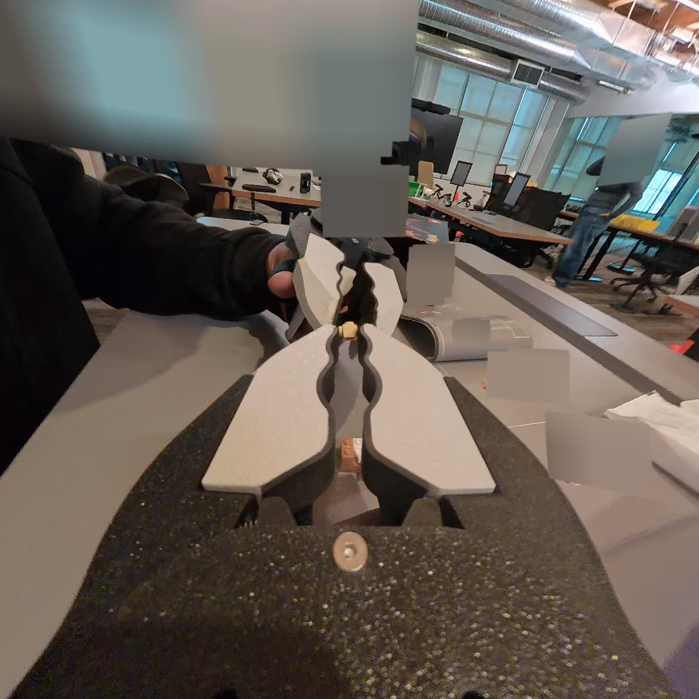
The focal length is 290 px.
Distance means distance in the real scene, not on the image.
The point at (679, 567) and the point at (46, 424) sit about 41.3 cm from each other.
As far as I can tell, the point at (679, 567) is 18.1 cm from the camera.
The camera is separated from the point at (532, 567) by 5.1 cm.
From where the picture was taken, the point at (97, 248) is about 30.6 cm away.
The distance between the camera and the point at (12, 203) comes out to 20.9 cm.
